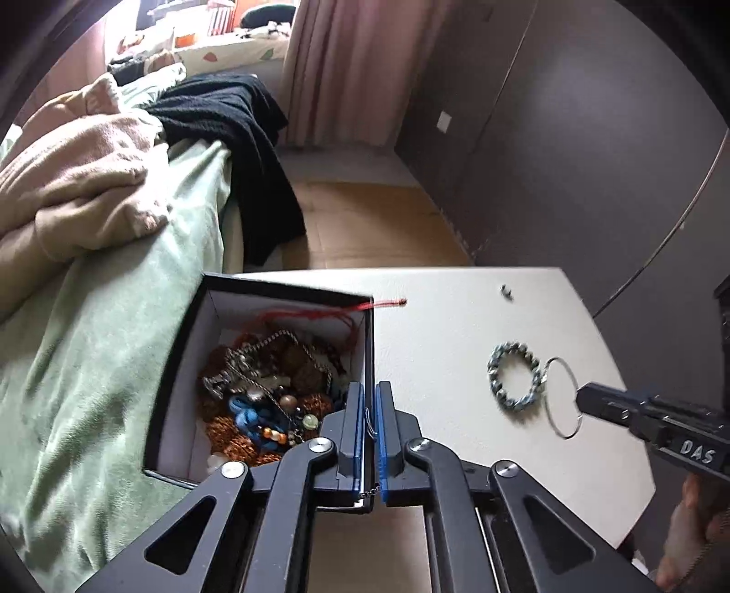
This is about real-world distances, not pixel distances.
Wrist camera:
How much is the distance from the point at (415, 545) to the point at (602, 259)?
73.2 centimetres.
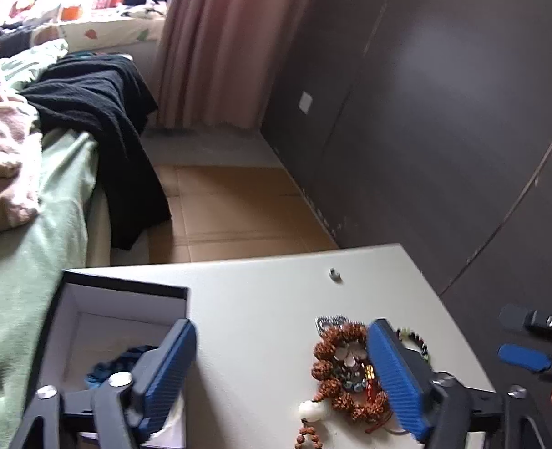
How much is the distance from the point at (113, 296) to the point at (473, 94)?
83.3 centimetres.
